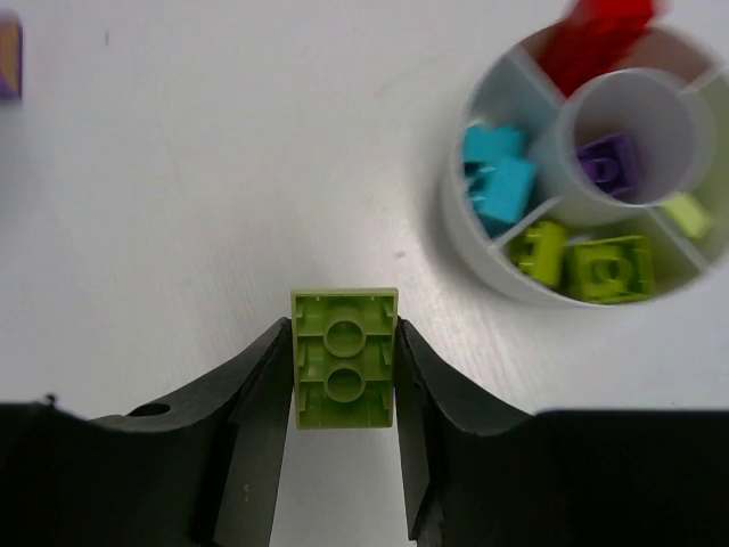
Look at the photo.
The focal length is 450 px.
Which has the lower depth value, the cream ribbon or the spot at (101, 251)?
not visible

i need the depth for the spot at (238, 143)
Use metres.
0.332 m

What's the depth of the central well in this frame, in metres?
0.200 m

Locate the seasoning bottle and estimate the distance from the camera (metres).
not in the image

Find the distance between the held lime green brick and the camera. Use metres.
0.136 m

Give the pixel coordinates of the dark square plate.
not in view

